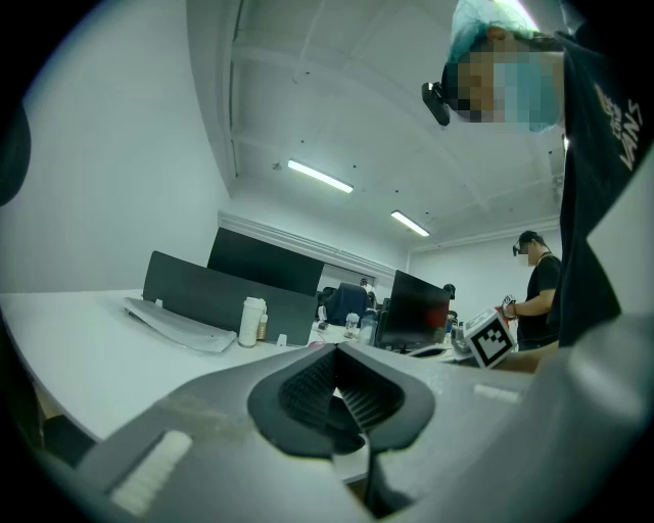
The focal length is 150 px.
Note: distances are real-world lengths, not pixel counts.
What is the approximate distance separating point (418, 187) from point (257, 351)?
3.496m

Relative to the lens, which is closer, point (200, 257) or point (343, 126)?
point (343, 126)

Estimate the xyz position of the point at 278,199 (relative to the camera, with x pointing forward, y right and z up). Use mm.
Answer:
(3385, -1198, 1488)

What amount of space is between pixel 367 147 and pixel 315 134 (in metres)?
0.901

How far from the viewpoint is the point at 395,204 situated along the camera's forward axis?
3.306m

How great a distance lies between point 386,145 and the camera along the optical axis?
2.044 metres

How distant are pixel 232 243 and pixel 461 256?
4.211 m

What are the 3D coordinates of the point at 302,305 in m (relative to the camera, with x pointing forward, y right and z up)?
(0.679, -0.119, -0.197)

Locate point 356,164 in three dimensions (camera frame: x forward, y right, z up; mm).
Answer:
(2592, 503, 1841)

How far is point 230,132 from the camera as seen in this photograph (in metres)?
1.992

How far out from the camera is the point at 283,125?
202.4 cm

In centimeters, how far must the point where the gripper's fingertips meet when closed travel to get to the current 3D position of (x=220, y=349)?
46.9

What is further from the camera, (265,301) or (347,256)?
(347,256)

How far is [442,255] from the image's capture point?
3.385m

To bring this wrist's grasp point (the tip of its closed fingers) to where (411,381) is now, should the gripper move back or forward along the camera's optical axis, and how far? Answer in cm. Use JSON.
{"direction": "back", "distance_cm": 5.8}

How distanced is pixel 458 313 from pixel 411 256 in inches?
82.65

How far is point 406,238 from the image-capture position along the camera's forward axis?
14.585ft

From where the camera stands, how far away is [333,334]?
101.0 centimetres

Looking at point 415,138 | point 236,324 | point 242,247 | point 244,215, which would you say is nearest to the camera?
point 236,324

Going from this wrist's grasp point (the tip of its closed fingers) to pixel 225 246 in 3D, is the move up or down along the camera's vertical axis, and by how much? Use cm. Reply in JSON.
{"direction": "up", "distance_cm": 13.4}

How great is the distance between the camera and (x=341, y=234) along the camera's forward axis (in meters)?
3.782

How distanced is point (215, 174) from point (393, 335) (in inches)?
127.50

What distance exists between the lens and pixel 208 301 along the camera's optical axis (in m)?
0.534

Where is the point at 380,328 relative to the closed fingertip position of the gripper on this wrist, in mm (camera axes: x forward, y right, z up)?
(653, 265, -298)

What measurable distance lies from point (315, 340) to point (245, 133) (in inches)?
138.16

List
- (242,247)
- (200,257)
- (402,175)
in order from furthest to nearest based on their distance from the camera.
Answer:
(402,175), (200,257), (242,247)

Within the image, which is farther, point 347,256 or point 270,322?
point 347,256
